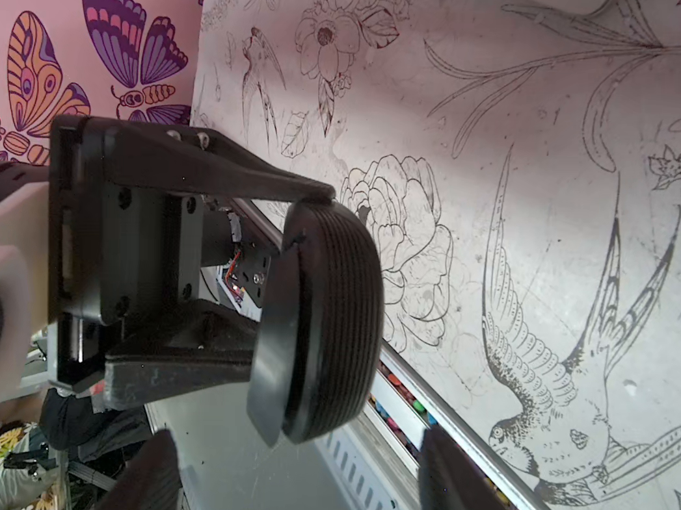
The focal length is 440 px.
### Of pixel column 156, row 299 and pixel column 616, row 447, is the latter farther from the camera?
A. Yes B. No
A

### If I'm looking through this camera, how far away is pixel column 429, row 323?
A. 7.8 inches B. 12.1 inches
B

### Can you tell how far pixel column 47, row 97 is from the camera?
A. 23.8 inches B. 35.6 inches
A

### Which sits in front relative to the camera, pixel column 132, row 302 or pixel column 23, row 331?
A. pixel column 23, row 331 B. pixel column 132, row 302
A

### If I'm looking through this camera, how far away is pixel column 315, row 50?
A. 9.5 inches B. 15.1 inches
B

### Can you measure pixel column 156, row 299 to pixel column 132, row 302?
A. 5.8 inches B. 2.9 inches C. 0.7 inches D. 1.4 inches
C

